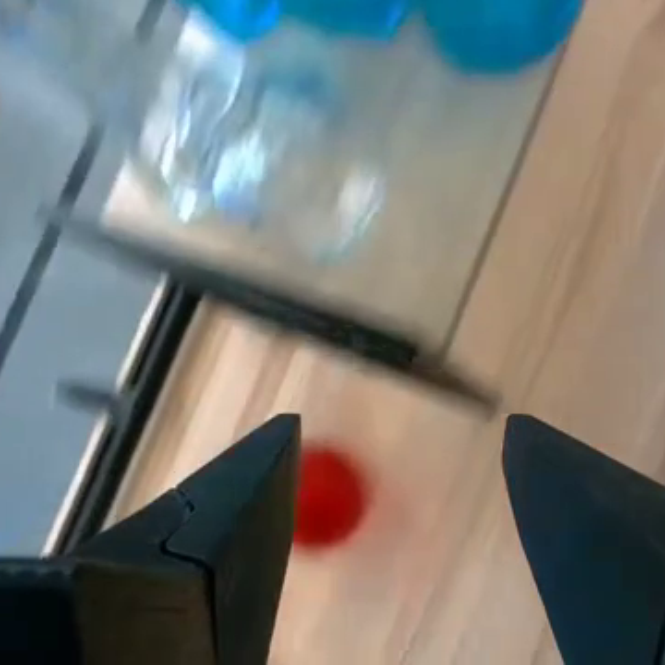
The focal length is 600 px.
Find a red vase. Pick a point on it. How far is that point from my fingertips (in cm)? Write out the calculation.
Where the fingertips would meet: pixel (412, 442), depth: about 11.0 cm
Red vase: pixel (324, 497), depth: about 37.4 cm
Ahead = object depth - fingertip depth = 37.4 - 11.0 = 26.4 cm
Right of the fingertips: about -3.0 cm
Down from the fingertips: about 8.1 cm
Distance = sqrt(ahead^2 + right^2 + down^2) = sqrt(26.4^2 + (-3.0)^2 + 8.1^2) = 27.8 cm
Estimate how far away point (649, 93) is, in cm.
36.0
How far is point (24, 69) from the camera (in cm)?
203.6
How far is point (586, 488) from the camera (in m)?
0.076
